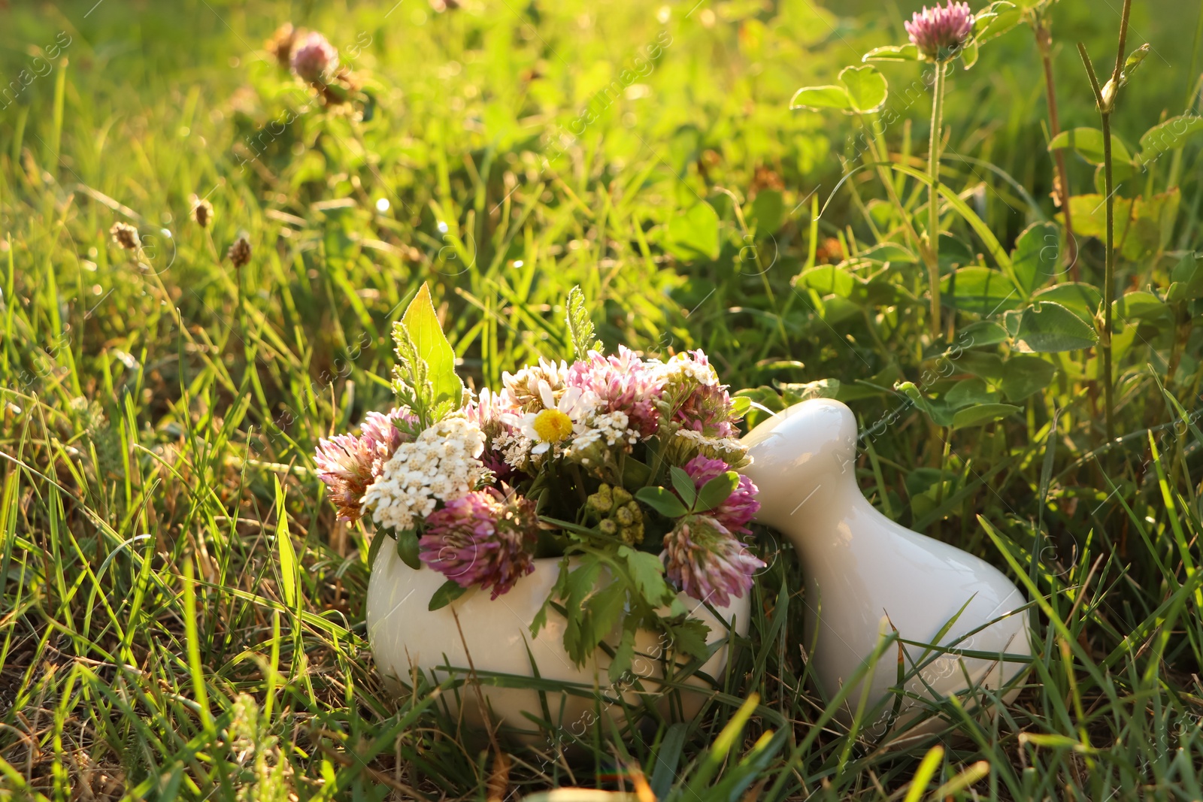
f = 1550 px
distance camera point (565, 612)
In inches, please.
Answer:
Approximately 15.3 inches.
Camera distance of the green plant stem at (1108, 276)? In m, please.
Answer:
Approximately 0.441 meters.
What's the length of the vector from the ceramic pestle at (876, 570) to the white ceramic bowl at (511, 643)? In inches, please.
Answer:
Approximately 4.0 inches.
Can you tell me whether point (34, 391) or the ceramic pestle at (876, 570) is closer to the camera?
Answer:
The ceramic pestle at (876, 570).
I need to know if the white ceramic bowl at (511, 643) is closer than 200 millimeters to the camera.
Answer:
No.
